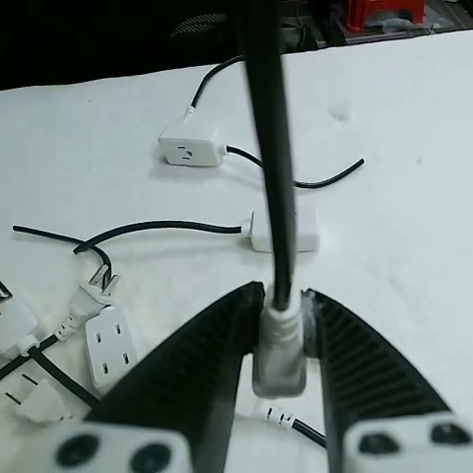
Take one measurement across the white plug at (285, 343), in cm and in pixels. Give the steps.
Actual size ≈ 1.2 cm
Edge pixels: (258, 342), (303, 345)
Size in pixels = √((303 - 258)² + (345 - 342)²) = 45 px
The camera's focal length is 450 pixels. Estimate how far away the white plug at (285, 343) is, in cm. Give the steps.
Depth = focal length × actual size / size in pixels = 450 × 1.2 / 45 = 12.0 cm
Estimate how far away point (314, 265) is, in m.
0.311
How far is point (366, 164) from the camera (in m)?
0.371
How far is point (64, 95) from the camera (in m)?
0.465
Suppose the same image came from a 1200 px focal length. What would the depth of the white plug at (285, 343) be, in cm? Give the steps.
Depth = focal length × actual size / size in pixels = 1200 × 1.2 / 45 = 32.0 cm
